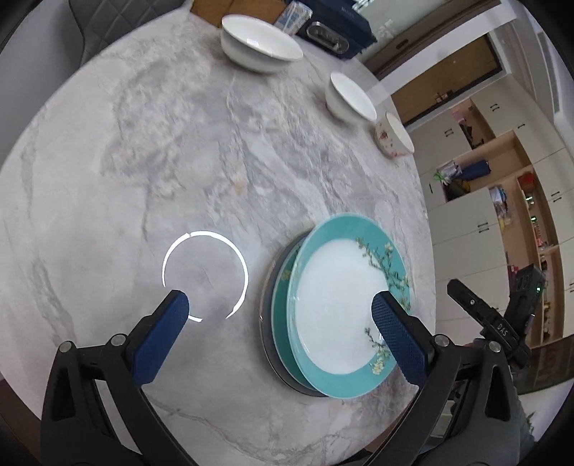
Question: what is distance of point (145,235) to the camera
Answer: 186 mm

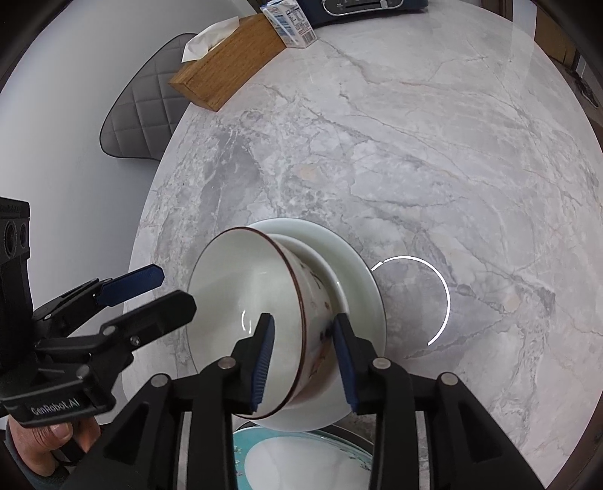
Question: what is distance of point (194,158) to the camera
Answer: 324 mm

